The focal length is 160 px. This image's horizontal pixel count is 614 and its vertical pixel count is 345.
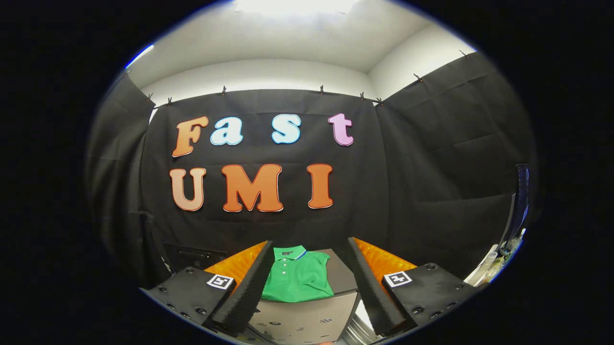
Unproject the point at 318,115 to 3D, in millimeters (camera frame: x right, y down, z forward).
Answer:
(58, -591, 1178)

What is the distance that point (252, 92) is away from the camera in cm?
112.9

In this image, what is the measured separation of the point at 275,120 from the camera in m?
1.103

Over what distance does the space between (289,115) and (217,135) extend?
0.587 m

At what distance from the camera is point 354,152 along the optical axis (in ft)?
3.927

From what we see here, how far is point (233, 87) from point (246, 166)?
41.16 inches

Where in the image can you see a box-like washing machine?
[307,318]

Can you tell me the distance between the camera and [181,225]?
2.524ft

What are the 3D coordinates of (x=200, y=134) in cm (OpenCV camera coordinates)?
(-84.3, -39.0, 94.0)

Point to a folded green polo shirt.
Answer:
(298, 277)

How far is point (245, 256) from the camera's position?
0.375ft

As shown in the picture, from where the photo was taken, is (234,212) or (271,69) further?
(271,69)

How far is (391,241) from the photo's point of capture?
112.4 centimetres

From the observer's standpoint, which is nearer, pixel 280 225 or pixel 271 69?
pixel 280 225

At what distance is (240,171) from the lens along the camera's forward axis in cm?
93.8

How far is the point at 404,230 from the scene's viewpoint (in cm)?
104.5

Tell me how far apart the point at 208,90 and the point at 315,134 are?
1.274 meters

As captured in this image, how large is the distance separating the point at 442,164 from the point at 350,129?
82.3 centimetres

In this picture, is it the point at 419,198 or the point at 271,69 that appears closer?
the point at 419,198
